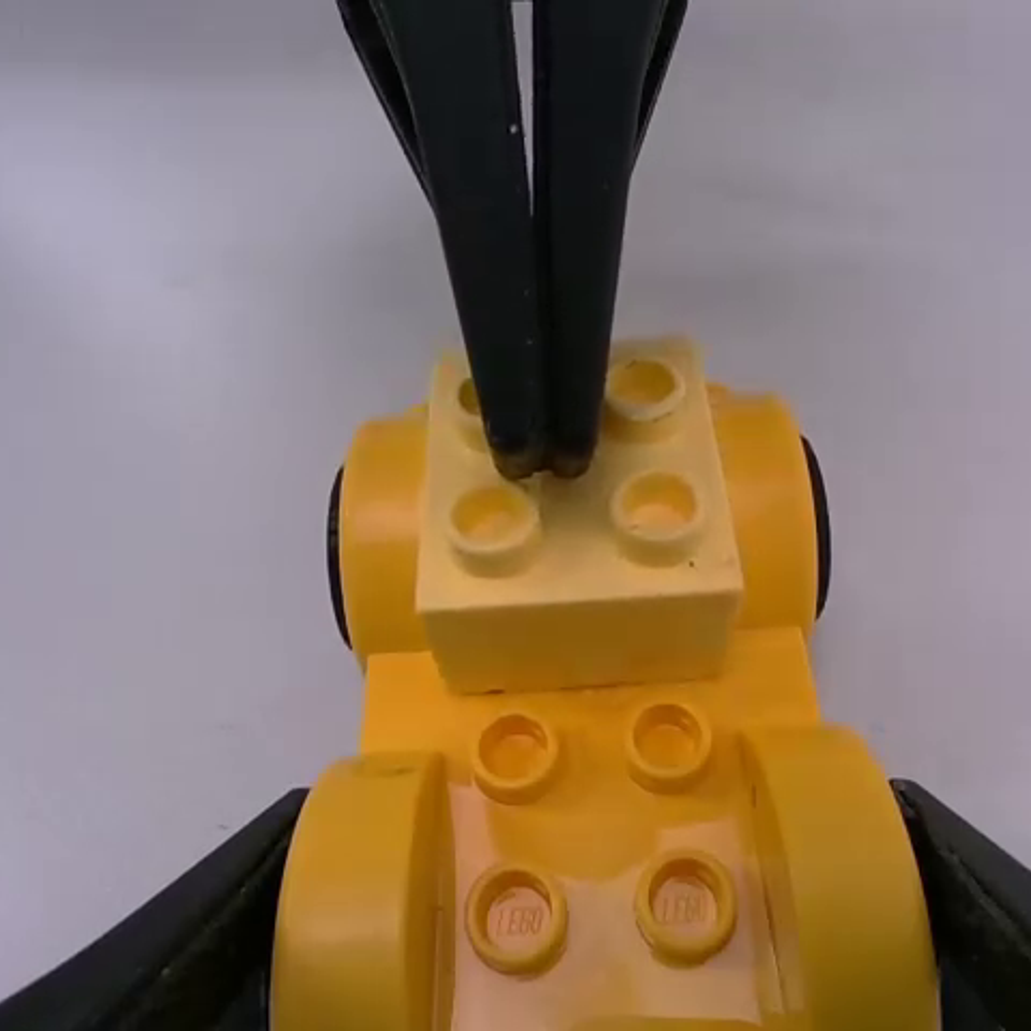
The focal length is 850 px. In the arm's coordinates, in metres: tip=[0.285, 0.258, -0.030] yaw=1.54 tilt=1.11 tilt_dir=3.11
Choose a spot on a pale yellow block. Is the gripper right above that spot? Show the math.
Pale yellow block: pixel (576, 628)
Spot straight below the gripper: (601, 834)
Gap right in the picture ≈ -0.002 m
Gap up in the picture ≈ 0.014 m
Picture right, in the arm's axes = (cos(yaw), sin(yaw)) = (cos(1.54), sin(1.54)) = (0.031, 1.000)
Picture up, in the arm's axes = (-sin(yaw), cos(yaw)) = (-1.000, 0.031)
Move = gap right × picture right + gap up × picture up = -0.002 × (0.031, 1.000) + 0.014 × (-1.000, 0.031) = (-0.014, -0.002) m
New position = tip + move = (0.285, 0.258) + (-0.014, -0.002) = (0.271, 0.256) m
Distance to move = √((-0.014)² + (-0.002)²) = 0.014 m
Lined up (within 0.02 m)? 0.014 < 0.02, so yes
